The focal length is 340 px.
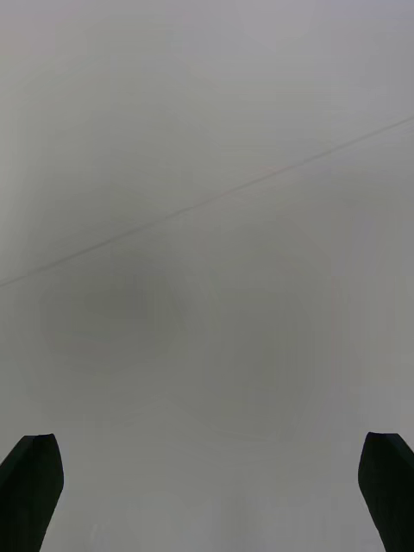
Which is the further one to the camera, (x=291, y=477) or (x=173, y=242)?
(x=173, y=242)

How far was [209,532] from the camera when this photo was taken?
0.716ft

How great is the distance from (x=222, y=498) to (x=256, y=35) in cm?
38.0

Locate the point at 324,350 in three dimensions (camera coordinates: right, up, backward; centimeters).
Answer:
(8.5, -5.1, -23.5)

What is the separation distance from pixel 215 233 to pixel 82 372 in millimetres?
147

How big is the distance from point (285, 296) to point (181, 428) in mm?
119

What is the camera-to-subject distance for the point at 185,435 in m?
0.234

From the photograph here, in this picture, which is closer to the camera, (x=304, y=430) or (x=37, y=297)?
(x=304, y=430)

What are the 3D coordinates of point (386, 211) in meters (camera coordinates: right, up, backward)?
(0.137, 0.049, -0.251)

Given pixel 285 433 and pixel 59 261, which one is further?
pixel 59 261

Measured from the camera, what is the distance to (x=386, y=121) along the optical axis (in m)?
0.269

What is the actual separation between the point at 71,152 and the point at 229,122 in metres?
0.145

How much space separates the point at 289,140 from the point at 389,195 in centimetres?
8.9

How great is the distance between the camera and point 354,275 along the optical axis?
0.800 feet

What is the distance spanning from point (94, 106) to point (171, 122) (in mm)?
79

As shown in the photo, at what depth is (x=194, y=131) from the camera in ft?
0.959

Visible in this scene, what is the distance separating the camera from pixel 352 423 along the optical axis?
0.222 m

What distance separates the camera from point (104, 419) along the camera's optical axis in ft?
0.803

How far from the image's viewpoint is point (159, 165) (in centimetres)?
28.9

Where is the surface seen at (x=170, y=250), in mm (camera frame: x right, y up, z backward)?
(-26, 21, -269)

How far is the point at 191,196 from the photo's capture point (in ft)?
0.910
